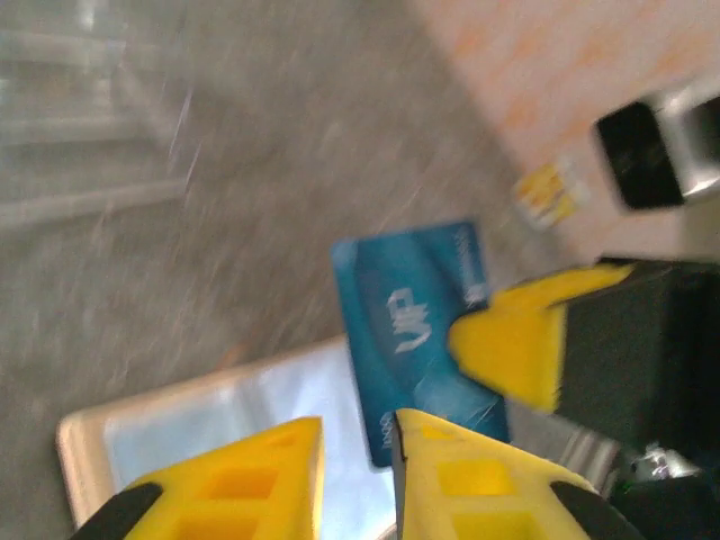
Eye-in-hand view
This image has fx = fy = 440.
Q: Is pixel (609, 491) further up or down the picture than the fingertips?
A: down
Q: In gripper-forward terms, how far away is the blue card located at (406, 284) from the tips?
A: 72 mm
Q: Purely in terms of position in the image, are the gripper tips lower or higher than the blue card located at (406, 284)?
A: lower
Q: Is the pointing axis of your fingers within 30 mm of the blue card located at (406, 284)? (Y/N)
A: Y
